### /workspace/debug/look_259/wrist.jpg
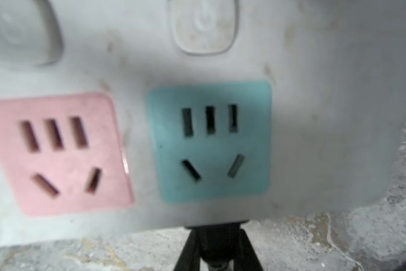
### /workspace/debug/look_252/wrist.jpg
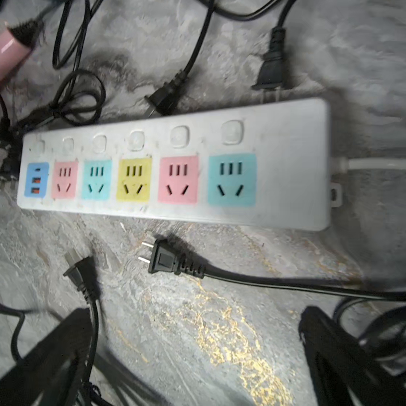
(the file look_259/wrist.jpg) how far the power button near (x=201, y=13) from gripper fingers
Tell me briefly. The separation between the fingertips and the power button near (x=201, y=13) measures 0.089 metres.
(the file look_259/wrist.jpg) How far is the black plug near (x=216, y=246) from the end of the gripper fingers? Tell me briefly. The gap from the gripper tips to the black plug near (x=216, y=246) is around 0.019 metres.
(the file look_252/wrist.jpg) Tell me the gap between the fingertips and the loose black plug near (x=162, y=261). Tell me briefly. The distance separating the loose black plug near (x=162, y=261) from the fingertips is 0.111 metres.
